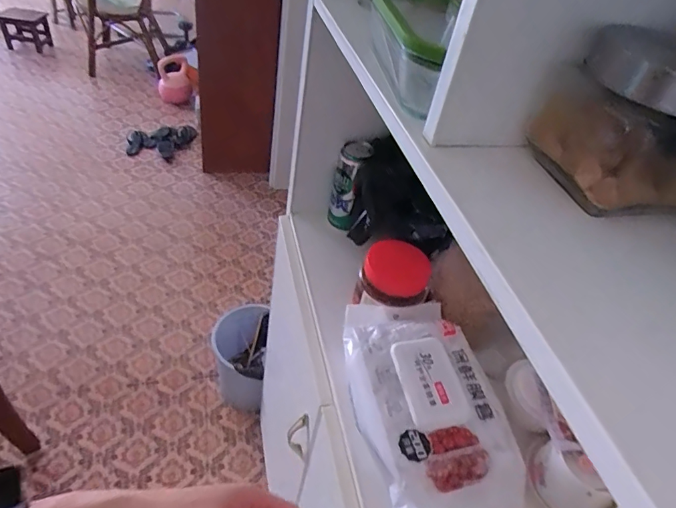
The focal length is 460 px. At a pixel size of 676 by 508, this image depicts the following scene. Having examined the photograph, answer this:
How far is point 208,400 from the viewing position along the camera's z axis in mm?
1531

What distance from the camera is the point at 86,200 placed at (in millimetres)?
2054

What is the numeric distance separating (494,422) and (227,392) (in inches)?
44.94

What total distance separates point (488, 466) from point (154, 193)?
2.03 m

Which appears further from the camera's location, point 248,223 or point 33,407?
point 248,223

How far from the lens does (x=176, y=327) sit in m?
1.70

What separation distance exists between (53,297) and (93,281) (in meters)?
0.14

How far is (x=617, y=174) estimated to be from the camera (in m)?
0.30

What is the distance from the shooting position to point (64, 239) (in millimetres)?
1907

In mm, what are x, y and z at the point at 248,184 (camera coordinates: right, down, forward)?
(-440, -347, 2272)

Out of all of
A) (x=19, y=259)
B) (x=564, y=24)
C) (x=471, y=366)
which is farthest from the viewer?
(x=19, y=259)

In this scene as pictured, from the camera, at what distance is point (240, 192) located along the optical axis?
7.446ft

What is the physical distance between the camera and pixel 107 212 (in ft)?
6.83

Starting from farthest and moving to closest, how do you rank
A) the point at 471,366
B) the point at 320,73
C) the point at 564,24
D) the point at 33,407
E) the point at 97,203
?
1. the point at 97,203
2. the point at 33,407
3. the point at 320,73
4. the point at 471,366
5. the point at 564,24

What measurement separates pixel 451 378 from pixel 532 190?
11.92 inches

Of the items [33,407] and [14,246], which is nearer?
[33,407]

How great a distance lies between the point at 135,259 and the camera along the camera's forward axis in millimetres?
1967

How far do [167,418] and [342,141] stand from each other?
1.15 metres

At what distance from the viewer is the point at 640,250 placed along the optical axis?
1.046 ft

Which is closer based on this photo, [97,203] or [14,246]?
[14,246]

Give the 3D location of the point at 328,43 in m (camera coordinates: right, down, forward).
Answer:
(-0.014, -0.298, 0.636)

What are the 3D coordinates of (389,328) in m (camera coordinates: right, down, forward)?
(0.069, 0.099, 0.630)

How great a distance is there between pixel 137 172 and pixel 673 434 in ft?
7.77
